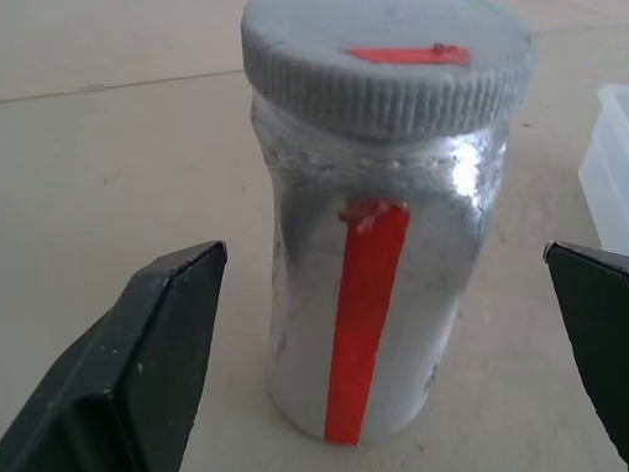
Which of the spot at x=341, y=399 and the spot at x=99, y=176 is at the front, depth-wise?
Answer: The spot at x=341, y=399.
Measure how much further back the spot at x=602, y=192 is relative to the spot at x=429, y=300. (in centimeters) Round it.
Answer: Around 9 centimetres.
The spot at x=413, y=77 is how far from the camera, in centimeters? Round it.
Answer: Around 6 centimetres.
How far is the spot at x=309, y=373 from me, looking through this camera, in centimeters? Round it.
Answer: Around 11 centimetres.
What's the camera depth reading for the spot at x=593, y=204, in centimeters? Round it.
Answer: Around 20 centimetres.
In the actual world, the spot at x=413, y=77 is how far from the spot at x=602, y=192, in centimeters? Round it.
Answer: Around 16 centimetres.
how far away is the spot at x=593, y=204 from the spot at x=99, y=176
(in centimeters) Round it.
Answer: Around 21 centimetres.
